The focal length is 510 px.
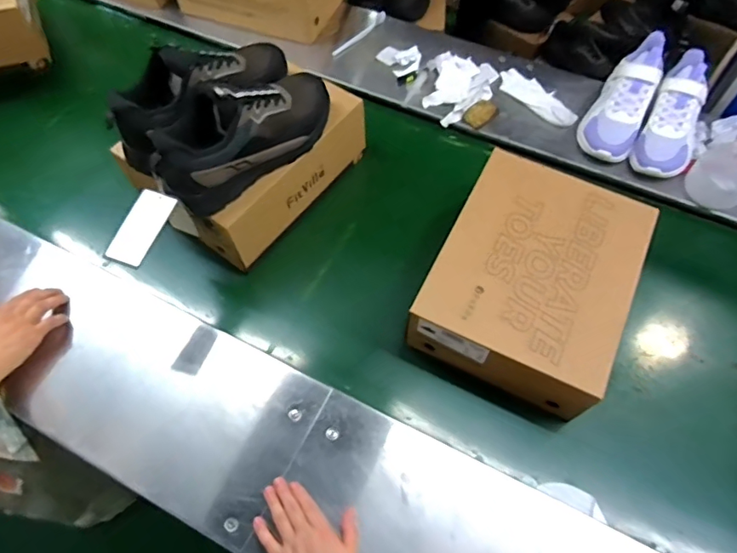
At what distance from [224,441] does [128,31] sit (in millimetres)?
982

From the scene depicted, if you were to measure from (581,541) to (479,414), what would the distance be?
0.650ft

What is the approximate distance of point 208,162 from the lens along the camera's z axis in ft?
2.189

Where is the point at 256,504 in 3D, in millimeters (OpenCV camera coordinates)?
(-143, 292, 647)

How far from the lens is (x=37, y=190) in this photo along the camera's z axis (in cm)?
95.2

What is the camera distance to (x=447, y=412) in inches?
29.57

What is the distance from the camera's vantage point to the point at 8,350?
684 millimetres

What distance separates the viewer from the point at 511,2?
6.195ft

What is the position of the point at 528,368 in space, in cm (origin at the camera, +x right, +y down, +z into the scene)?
(20.1, 11.6, 63.3)

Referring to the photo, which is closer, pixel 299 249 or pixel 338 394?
pixel 338 394

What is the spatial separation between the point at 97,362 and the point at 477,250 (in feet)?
1.909

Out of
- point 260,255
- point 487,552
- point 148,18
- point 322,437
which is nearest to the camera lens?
point 487,552

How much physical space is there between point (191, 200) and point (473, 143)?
528 mm

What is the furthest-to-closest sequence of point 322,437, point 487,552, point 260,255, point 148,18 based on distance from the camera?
point 148,18 > point 260,255 > point 322,437 > point 487,552

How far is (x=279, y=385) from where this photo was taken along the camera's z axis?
2.379 feet

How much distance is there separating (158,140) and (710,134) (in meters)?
0.898

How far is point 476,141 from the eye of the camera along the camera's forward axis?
0.946 meters

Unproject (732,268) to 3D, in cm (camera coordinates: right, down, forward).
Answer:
(61.8, -1.4, 85.9)

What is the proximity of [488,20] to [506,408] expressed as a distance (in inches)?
66.90

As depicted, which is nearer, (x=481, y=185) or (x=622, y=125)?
(x=481, y=185)

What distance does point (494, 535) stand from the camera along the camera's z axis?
2.051ft

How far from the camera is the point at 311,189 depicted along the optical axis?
859 millimetres

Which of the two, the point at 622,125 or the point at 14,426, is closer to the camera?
the point at 14,426
